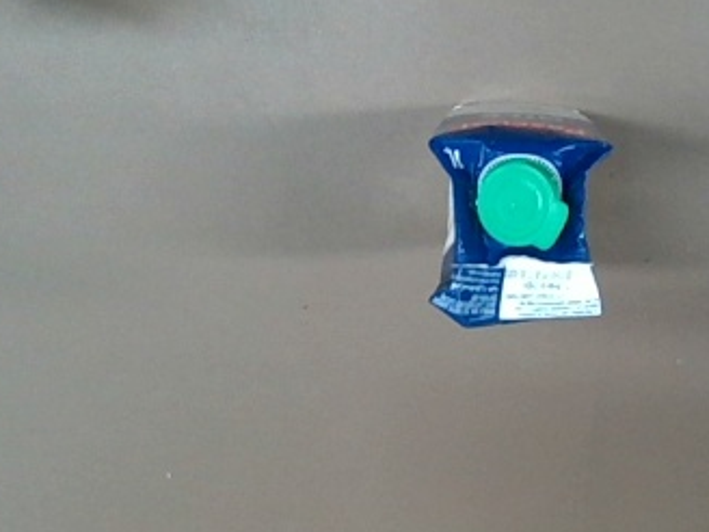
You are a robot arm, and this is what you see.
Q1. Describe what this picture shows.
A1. A mostly blue carton with a green cap and a white printed area is seen from above on a plain greyish-brown surface.

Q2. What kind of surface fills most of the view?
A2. A plain greyish-brown surface

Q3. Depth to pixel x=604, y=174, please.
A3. 49.0 centimeters

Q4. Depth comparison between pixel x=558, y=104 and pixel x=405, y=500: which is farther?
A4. pixel x=405, y=500

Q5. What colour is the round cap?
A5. Green

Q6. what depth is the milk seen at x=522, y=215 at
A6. 30.3 centimeters

